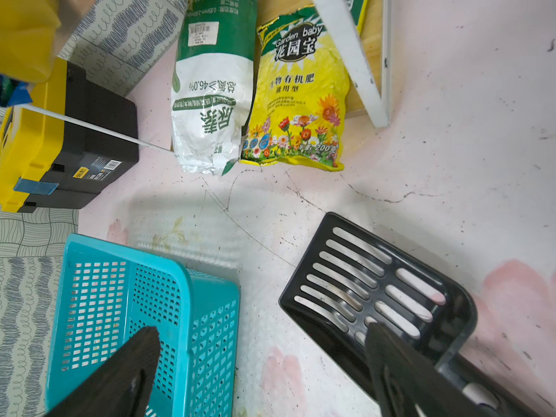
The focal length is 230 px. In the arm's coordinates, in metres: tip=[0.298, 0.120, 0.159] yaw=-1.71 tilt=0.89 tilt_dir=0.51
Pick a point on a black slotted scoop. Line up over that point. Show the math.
Black slotted scoop: at (362, 274)
Going straight down, the gripper lands at: (357, 294)
Error right in the image ≈ 0.006 m
Error up in the image ≈ 0.016 m
Image right, in the arm's axes = (cos(yaw), sin(yaw)) = (cos(-1.71), sin(-1.71)) = (-0.139, -0.990)
Image up, in the arm's axes = (-sin(yaw), cos(yaw)) = (0.990, -0.139)
Move = error right · image right + error up · image up = 0.006 · (-0.139, -0.990) + 0.016 · (0.990, -0.139) = (0.015, -0.008) m
New position = tip + move = (0.298, 0.120) + (0.015, -0.008) = (0.313, 0.112) m
Length of the move = √(0.015² + (-0.008)²) = 0.017 m
Already lined up (within 0.02 m)? 0.017 < 0.02, so yes
